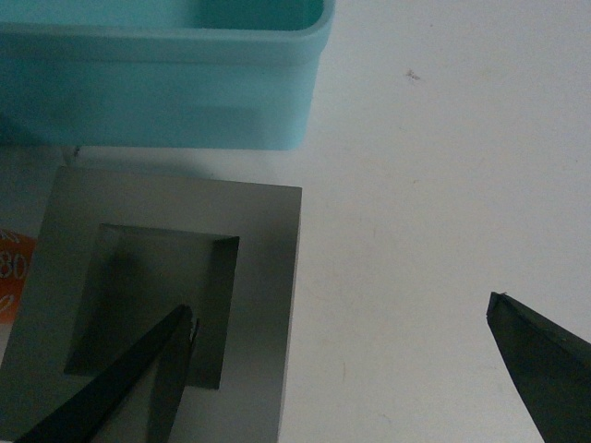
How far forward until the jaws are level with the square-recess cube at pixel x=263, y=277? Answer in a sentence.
Projected onto the approach axis, the distance from the fingertips to the square-recess cube at pixel x=263, y=277 comes to 0.027 meters.

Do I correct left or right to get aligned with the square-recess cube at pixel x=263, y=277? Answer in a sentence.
Compared with the jaws, the square-recess cube at pixel x=263, y=277 is off to the left.

